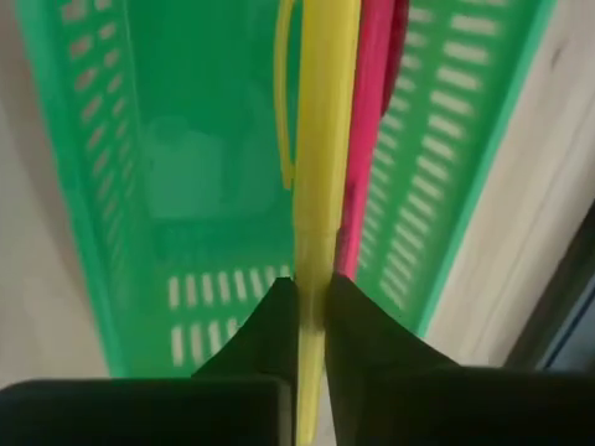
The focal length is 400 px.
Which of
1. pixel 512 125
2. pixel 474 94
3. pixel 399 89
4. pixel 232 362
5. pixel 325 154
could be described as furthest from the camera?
pixel 512 125

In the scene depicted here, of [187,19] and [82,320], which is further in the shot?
[82,320]

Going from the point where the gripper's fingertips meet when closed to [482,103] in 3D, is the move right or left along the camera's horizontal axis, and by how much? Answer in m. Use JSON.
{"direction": "right", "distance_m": 0.051}

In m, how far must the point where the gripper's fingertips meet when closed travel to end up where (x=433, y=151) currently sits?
0.068

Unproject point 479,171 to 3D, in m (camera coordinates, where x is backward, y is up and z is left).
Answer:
(-0.122, 0.015, -0.053)

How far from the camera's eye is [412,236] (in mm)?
157

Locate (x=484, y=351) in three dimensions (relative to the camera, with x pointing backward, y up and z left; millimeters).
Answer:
(-298, -93, -134)

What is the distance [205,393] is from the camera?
0.111 feet

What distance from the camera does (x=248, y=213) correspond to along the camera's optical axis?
0.173 m

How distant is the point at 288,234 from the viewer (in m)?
0.187

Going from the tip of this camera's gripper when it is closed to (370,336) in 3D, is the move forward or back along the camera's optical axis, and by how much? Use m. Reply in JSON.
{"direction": "back", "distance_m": 0.037}

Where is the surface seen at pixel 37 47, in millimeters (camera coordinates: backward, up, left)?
(-69, 32, 47)

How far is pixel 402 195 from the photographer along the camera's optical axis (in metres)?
0.156

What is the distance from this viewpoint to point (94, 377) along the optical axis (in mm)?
211

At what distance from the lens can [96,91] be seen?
93 mm

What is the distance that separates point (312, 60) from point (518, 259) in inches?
8.63

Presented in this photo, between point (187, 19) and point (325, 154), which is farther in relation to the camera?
point (187, 19)

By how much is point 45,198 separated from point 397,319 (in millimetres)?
148

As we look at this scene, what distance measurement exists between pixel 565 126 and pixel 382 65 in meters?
0.123

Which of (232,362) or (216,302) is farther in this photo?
(216,302)

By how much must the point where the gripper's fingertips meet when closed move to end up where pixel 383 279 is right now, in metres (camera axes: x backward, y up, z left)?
(-0.065, -0.005, -0.035)

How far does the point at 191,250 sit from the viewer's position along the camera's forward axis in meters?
0.173

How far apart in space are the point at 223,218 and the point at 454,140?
3.68 inches

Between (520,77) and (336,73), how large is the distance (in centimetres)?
5.9

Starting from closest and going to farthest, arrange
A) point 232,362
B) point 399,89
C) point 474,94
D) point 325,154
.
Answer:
point 232,362, point 325,154, point 474,94, point 399,89

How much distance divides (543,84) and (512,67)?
0.091 metres

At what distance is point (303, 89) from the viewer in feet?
0.266
